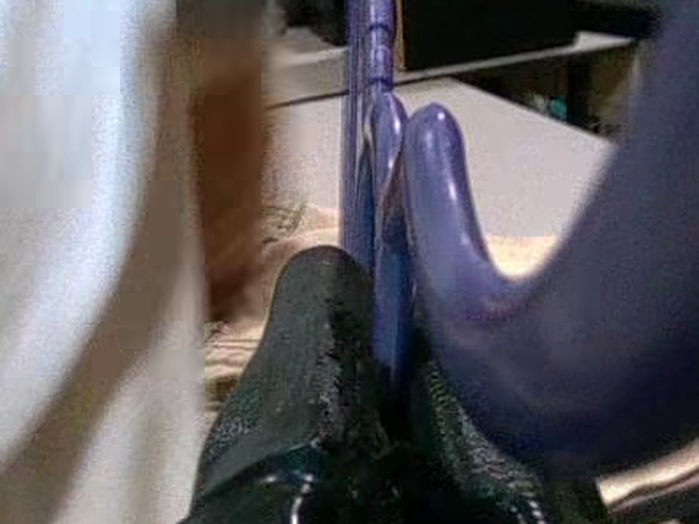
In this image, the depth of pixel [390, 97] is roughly 4 inches.
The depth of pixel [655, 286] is 2 inches.
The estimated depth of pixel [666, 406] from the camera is 2 inches.
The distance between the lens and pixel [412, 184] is 3 inches.
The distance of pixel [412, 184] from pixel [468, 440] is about 1 inch.
